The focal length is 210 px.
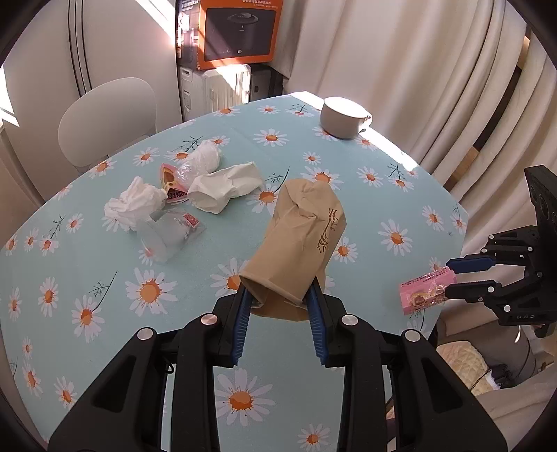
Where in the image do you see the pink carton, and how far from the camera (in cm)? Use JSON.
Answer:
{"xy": [426, 290], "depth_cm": 16.7}

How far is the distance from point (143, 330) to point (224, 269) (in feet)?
0.565

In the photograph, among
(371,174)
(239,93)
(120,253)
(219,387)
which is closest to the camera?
(219,387)

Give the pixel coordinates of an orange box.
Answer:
[240, 31]

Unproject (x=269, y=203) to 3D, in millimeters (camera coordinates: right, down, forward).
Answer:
(-11, -32, 301)

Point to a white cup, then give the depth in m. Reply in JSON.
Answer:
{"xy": [343, 116], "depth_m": 0.375}

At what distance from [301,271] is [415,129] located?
85.9cm

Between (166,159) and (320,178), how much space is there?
0.891 ft

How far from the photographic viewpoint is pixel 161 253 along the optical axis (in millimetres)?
225

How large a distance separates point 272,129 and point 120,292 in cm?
39.6

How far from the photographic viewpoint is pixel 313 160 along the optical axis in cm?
37.0

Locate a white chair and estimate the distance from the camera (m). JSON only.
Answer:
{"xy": [108, 118], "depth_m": 0.496}

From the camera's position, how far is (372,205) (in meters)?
0.329

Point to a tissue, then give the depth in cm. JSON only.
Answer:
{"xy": [134, 201], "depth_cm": 20.0}

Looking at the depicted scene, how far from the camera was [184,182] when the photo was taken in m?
0.263

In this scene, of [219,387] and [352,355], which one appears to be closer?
[352,355]

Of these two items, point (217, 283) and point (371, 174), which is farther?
point (371, 174)

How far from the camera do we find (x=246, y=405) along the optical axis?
0.156 meters

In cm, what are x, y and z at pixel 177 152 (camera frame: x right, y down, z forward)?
(-18.1, -13.3, 34.2)

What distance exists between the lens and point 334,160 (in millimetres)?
382

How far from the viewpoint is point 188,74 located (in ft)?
2.634

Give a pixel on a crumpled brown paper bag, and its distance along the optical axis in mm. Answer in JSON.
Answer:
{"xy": [303, 229], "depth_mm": 116}

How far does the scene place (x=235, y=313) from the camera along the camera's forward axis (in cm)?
8.5
